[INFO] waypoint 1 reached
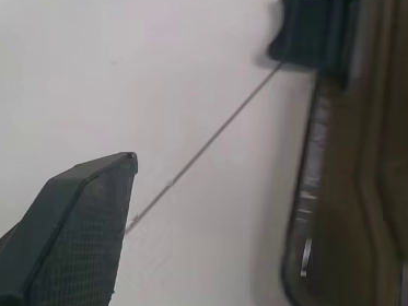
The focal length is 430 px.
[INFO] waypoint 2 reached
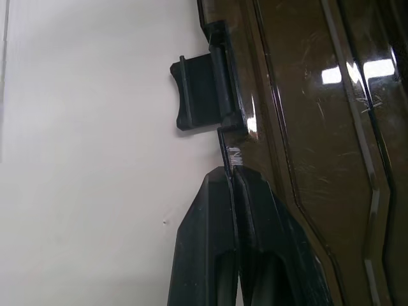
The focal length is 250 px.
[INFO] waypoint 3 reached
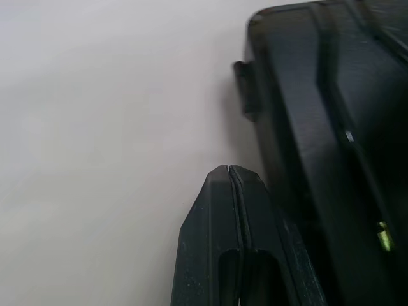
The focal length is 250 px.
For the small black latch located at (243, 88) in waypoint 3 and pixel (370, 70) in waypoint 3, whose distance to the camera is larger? Of the small black latch located at (243, 88) in waypoint 3 and pixel (370, 70) in waypoint 3, the one with the larger depth is the small black latch located at (243, 88) in waypoint 3.
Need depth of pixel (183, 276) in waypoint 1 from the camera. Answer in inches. Relative to the camera, pixel (183, 276) in waypoint 1 sits at a depth of 5.7in.
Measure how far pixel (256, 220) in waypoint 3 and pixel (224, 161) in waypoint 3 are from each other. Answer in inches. The straight-line distance between pixel (256, 220) in waypoint 3 and pixel (224, 161) in waypoint 3 is 1.8in.
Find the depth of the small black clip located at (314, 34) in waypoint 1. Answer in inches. The depth of the small black clip located at (314, 34) in waypoint 1 is 6.5in.
